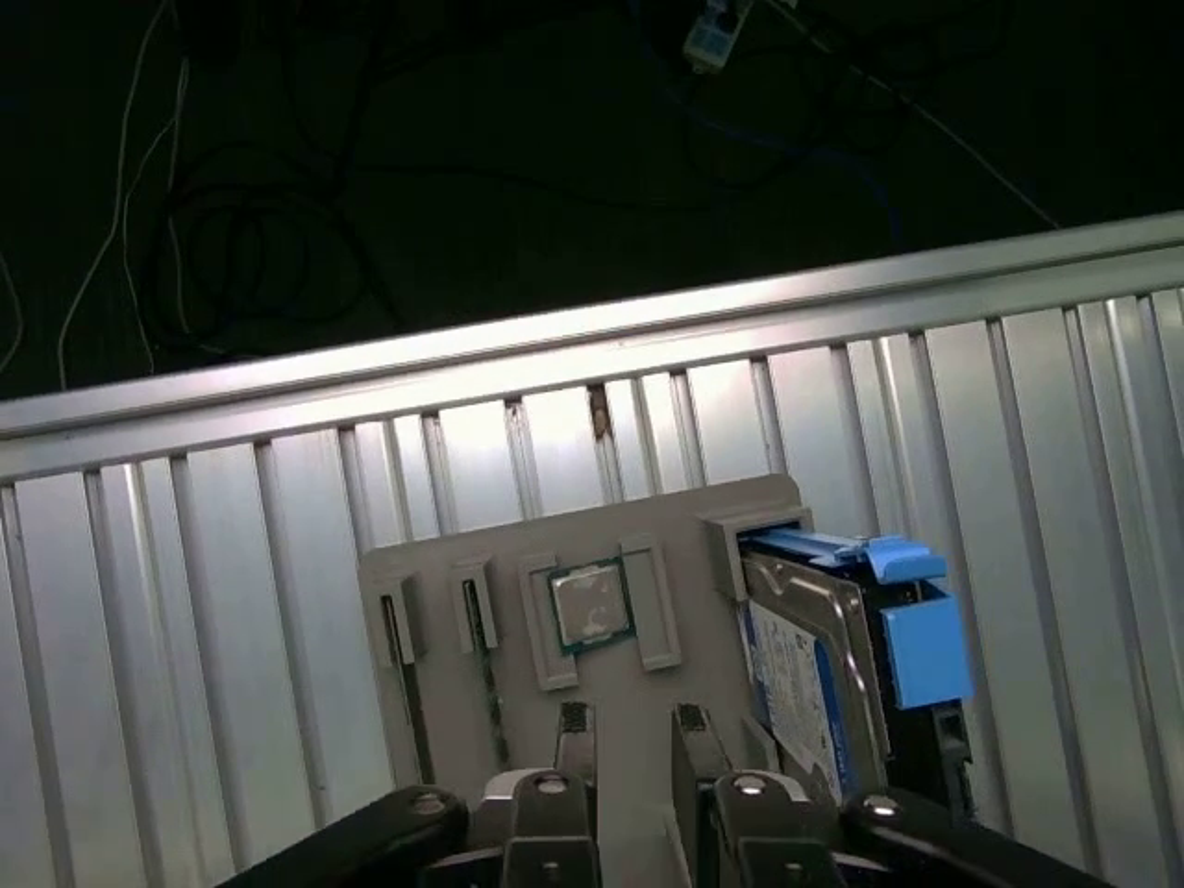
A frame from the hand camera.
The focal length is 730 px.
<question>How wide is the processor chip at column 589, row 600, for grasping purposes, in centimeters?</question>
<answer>3.3cm, roughly.</answer>
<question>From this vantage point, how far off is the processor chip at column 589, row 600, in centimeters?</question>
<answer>Looks like 33.0cm.</answer>
